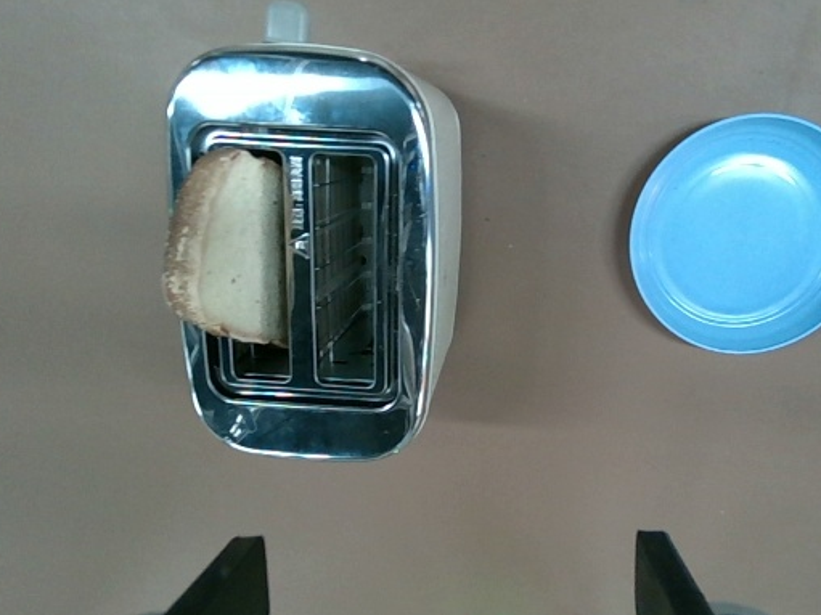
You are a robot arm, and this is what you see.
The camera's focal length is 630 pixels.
Would the gripper still be short of the plate at pixel <752, 233> after advancing 20 centimeters in the direction it points?
(a) Yes
(b) No
-> (a) Yes
In the approach direction, what's the distance between the fingertips and the slice?
(a) 17 centimeters
(b) 32 centimeters
-> (a) 17 centimeters
How far left or right of the fingertips is the plate at pixel <752, 233>?
(a) 23 centimeters right
(b) 23 centimeters left
-> (a) 23 centimeters right
